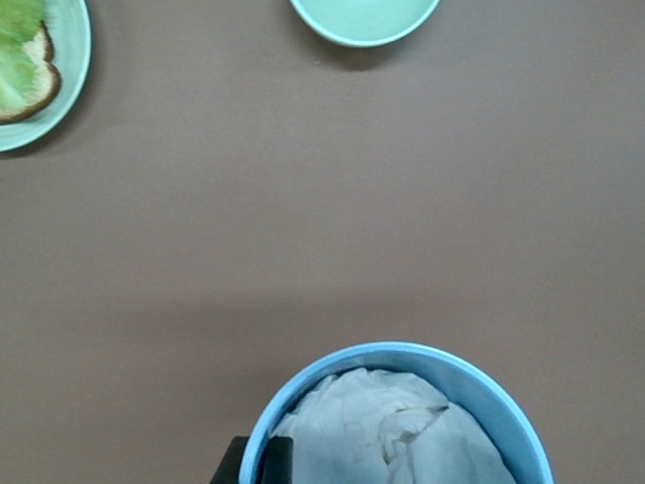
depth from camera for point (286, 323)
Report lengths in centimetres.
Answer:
49.0 cm.
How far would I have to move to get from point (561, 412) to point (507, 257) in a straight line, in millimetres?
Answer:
170 mm.
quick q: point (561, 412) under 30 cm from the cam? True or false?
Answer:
False.
